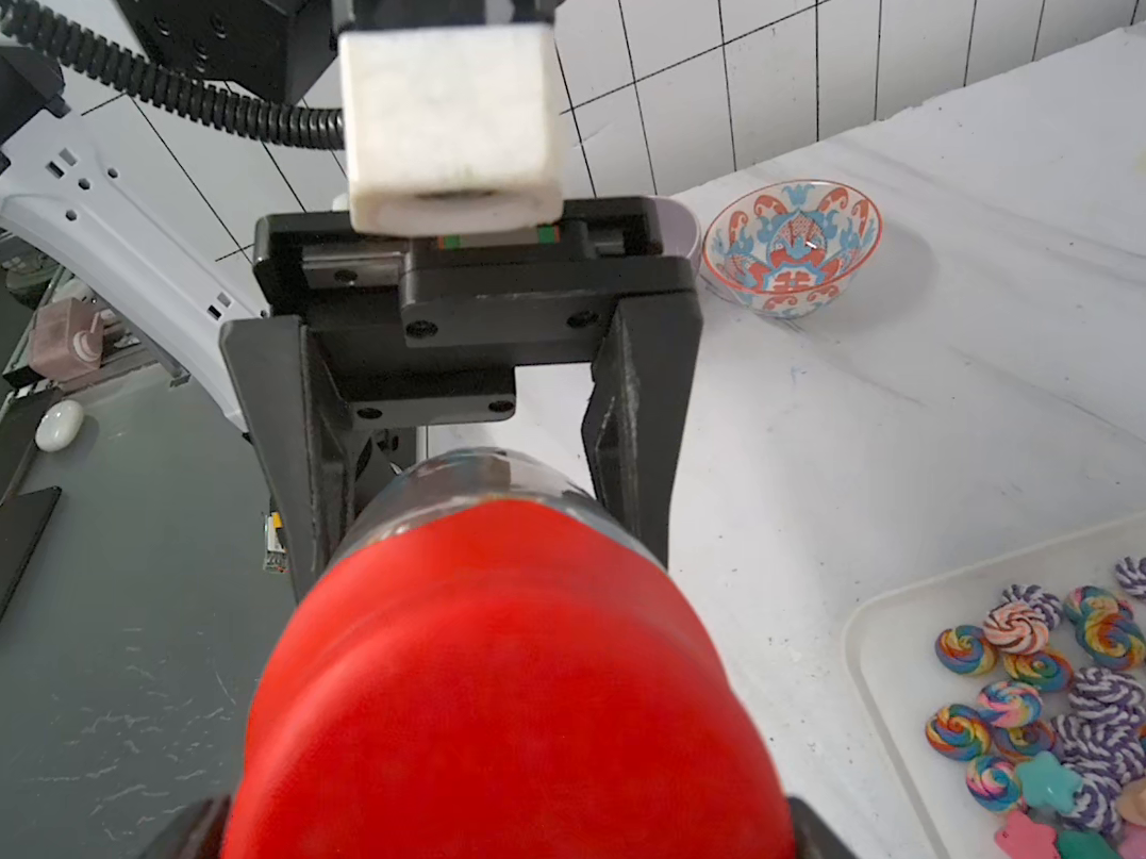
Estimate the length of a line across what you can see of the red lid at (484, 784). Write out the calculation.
Real size: about 5.6 cm
Endpoints: (241, 786), (778, 782)
Size in pixels = sqrt((778 - 241)^2 + (786 - 782)^2) = 537 px
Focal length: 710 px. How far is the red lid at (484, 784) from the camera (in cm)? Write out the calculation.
Depth = focal length * real size / size in pixels = 710 * 5.6 / 537 = 7.4 cm
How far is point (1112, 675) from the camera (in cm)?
34.4
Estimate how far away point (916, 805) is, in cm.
34.5
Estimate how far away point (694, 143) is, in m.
0.710
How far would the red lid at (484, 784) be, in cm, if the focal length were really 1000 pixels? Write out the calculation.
Depth = focal length * real size / size in pixels = 1000 * 5.6 / 537 = 10.4 cm
